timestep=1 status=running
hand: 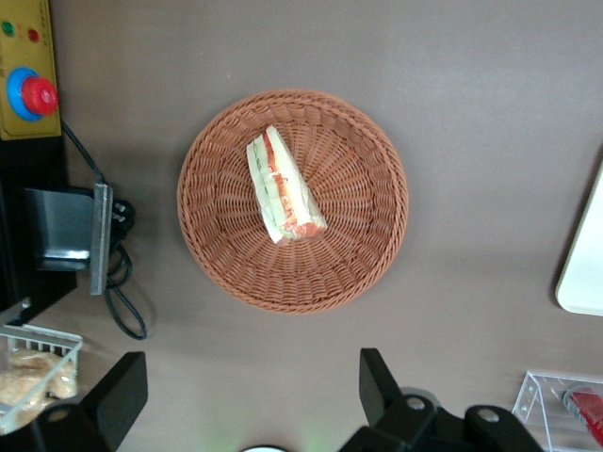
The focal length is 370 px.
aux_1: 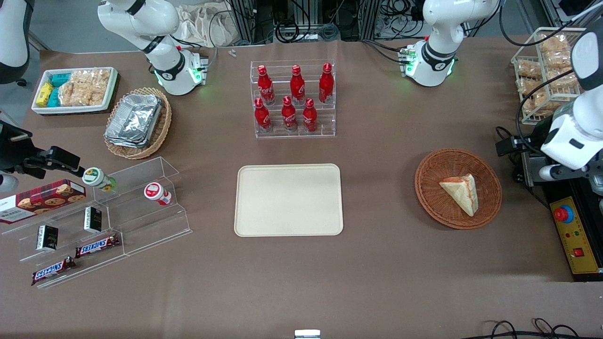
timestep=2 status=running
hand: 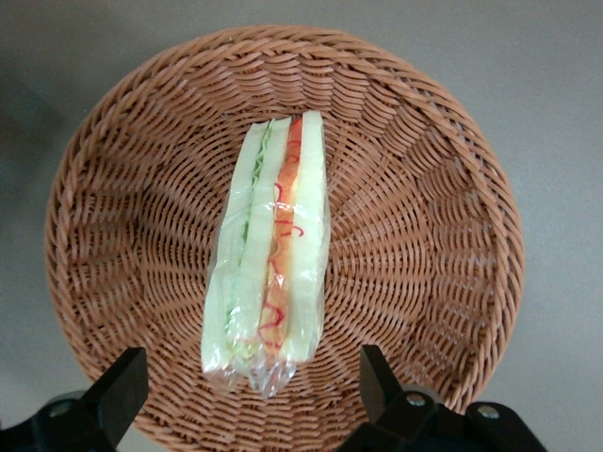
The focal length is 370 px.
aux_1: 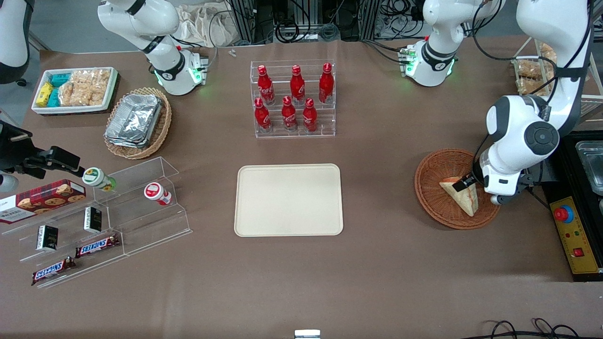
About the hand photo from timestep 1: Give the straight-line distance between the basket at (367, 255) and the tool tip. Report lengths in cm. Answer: 35.6 cm from the fingertips.
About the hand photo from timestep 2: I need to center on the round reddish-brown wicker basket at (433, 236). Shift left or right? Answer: Should be right.
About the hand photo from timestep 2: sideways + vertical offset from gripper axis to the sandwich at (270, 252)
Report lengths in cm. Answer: Jog 0.3 cm left and 4.0 cm up.
